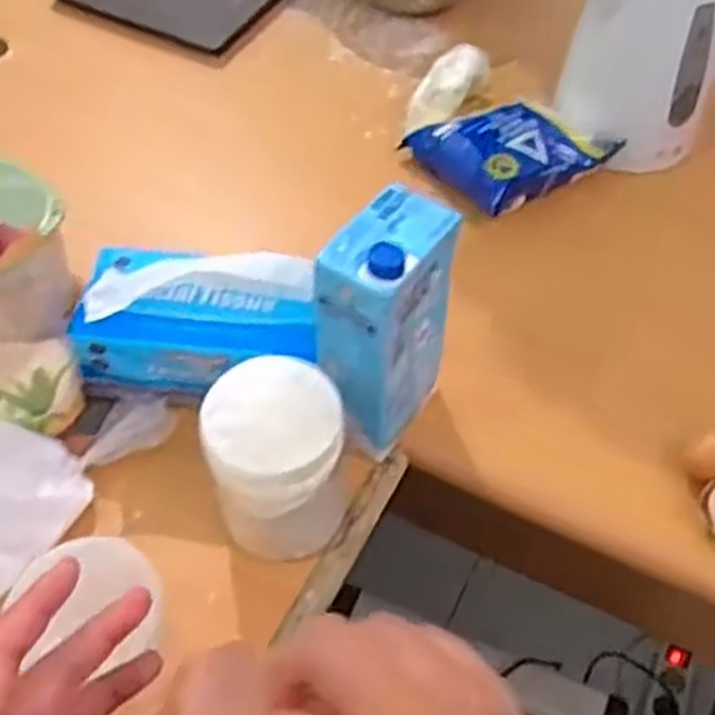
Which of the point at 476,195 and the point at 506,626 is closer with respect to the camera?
the point at 476,195

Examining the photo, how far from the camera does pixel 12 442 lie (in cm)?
64.3

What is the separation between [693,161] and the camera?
0.97m

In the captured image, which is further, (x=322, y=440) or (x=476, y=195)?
(x=476, y=195)

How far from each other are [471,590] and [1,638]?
1117mm

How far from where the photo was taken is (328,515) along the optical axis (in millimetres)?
669

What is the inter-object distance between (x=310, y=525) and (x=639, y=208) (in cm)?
51.6

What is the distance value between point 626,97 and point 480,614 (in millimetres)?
829

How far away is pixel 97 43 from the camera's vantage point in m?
1.04

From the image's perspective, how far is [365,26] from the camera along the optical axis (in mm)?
1067

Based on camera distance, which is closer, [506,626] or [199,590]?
[199,590]

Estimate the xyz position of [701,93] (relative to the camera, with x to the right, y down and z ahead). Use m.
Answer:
(0.339, -0.260, 0.872)

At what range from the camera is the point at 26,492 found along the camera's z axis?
0.65 meters

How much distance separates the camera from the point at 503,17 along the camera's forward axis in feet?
3.67

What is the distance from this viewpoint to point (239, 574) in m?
0.66

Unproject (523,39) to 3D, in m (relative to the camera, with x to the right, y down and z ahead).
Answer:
(0.211, -0.406, 1.133)

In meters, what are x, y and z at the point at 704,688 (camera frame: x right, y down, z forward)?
(0.489, 0.466, 1.284)

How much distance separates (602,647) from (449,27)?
0.91 m

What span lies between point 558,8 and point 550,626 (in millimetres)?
881

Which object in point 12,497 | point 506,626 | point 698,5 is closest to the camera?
point 12,497

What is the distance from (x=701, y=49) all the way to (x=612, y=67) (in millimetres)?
82

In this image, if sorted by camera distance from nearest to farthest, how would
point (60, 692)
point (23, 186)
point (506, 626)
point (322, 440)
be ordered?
point (60, 692)
point (322, 440)
point (23, 186)
point (506, 626)

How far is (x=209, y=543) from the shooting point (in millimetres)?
671
